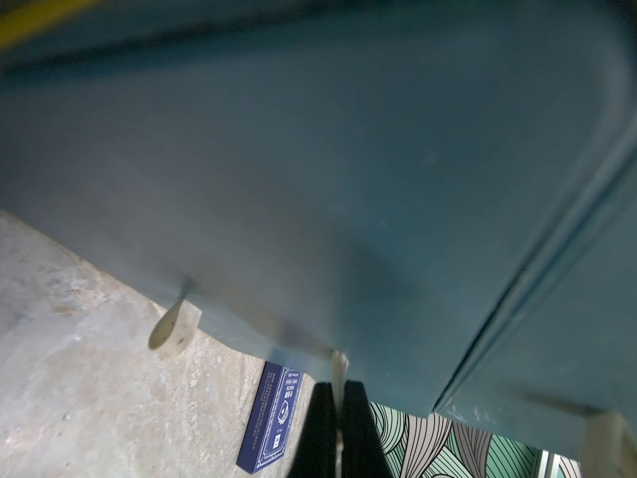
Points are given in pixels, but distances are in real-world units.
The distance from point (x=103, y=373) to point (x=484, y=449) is 0.728 meters.
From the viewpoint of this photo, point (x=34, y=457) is 0.113 meters away.
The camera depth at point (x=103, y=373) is 0.133 meters.
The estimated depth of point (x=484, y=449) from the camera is 0.552 meters.
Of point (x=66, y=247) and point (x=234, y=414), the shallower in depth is point (x=66, y=247).
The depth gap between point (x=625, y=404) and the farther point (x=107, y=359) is 0.077 meters.
